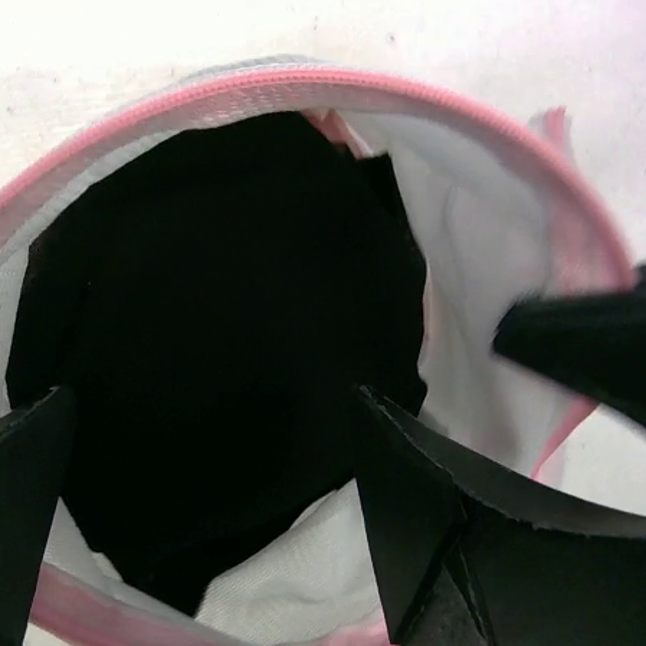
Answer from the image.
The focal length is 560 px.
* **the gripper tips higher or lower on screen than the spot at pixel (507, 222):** lower
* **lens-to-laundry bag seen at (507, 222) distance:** 12.5 cm
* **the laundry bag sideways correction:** right by 6.6 cm
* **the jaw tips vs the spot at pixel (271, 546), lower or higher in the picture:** higher
